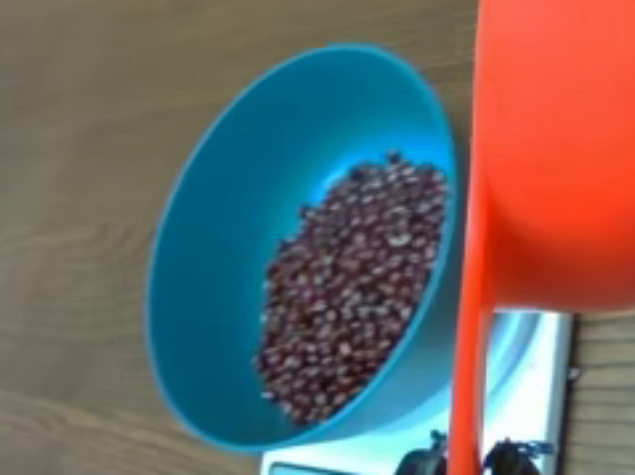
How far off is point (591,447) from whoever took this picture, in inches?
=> roughly 13.6 in
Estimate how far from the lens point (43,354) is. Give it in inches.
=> roughly 25.7 in
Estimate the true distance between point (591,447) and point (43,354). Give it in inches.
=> roughly 16.9 in
